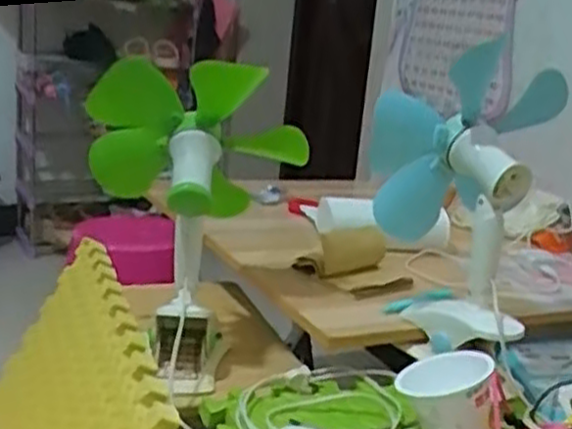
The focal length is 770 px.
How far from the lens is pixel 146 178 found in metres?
0.935

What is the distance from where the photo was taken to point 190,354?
0.867 metres

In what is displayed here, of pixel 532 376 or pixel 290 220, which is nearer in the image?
pixel 532 376

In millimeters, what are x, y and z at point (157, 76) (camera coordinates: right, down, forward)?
(-142, -152, 858)

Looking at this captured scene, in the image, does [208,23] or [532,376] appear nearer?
[532,376]

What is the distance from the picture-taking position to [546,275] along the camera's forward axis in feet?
3.468

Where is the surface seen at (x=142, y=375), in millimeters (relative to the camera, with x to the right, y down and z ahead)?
(-128, 144, 695)

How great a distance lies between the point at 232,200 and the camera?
2.983 ft

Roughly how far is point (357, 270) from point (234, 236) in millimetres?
264

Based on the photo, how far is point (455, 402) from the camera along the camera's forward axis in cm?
69.4

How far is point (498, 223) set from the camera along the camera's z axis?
31.12 inches

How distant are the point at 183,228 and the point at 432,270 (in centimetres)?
42.0

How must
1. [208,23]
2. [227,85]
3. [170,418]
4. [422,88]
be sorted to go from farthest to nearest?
1. [208,23]
2. [422,88]
3. [227,85]
4. [170,418]

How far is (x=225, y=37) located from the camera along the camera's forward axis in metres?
2.462

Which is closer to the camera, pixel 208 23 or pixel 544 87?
pixel 544 87

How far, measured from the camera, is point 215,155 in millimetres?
845

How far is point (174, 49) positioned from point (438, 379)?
1790 millimetres

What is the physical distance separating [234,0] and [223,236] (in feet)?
4.783

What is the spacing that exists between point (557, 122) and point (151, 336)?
2.629 feet

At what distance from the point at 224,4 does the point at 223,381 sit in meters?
1.744

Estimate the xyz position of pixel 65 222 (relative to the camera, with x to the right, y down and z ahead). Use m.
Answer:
(-0.661, 0.025, 2.329)

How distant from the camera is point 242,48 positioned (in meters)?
2.468

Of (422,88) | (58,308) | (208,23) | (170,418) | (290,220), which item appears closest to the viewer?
(170,418)
